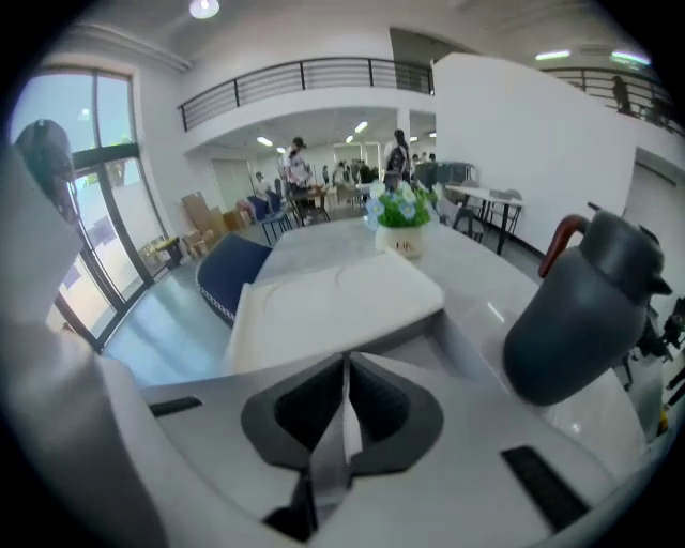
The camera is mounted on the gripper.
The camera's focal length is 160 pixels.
> What is the distance between the camera and the lid located at 332,299? Give it in meters. Round it.
Approximately 0.2 m.
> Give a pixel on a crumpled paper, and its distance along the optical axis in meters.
There isn't a crumpled paper in this view.
> Depth estimate for the spot at pixel 346,192, please. Give it in meters. Round it.
3.9 m from the camera.
